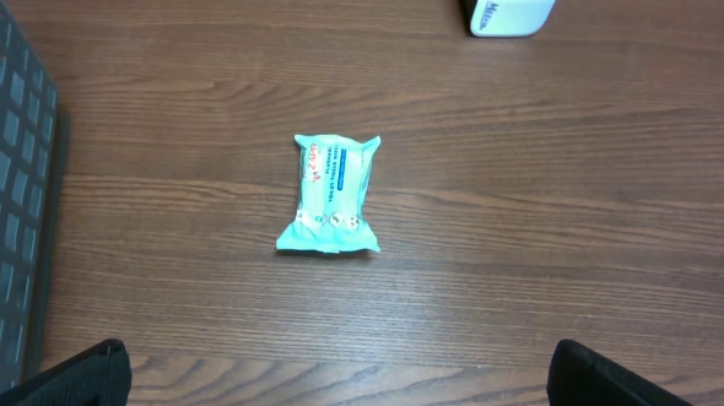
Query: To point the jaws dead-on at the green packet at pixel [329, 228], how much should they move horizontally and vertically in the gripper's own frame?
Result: left 0.002 metres; down 0.083 metres
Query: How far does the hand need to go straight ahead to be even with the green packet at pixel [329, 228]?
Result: approx. 0.232 metres
